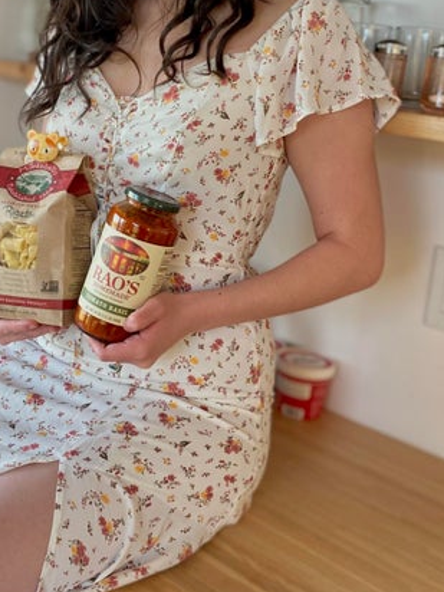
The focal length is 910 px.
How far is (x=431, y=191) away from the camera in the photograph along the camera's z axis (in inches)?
51.5

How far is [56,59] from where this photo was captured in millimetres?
1166

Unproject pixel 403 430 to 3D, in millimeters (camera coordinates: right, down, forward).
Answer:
(267, 197, 1393)

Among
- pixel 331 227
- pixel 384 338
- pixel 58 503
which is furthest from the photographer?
pixel 384 338

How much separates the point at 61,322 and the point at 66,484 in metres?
0.18

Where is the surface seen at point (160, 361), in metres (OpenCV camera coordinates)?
(-0.07, 0.07, 1.05)

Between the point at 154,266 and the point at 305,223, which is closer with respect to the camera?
the point at 154,266

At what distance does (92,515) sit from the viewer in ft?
2.94

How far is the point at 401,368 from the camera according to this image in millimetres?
1380

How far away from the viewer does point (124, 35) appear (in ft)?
3.80

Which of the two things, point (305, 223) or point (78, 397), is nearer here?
point (78, 397)

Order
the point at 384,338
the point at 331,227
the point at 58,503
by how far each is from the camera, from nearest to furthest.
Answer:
the point at 58,503 → the point at 331,227 → the point at 384,338

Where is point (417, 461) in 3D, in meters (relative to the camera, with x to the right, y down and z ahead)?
(0.27, 0.23, 1.33)

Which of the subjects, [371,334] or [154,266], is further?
[371,334]

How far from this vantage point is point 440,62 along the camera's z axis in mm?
1095

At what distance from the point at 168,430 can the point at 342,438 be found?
443mm

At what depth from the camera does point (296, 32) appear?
102 centimetres

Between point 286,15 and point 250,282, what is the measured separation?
1.02ft

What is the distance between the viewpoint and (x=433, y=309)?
1327 mm

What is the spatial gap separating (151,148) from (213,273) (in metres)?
0.16

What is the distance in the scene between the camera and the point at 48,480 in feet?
2.91

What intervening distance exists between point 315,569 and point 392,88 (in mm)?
551

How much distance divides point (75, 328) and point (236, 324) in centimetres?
20
